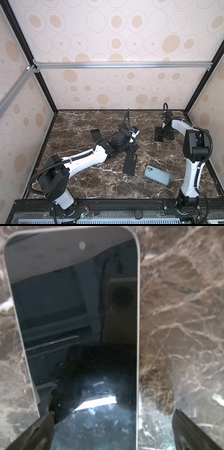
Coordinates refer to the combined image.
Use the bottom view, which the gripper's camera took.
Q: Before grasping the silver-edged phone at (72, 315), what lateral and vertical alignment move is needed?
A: 0.9 in to the left; 2.5 in up
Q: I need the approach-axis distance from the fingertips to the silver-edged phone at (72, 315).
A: 0.8 in
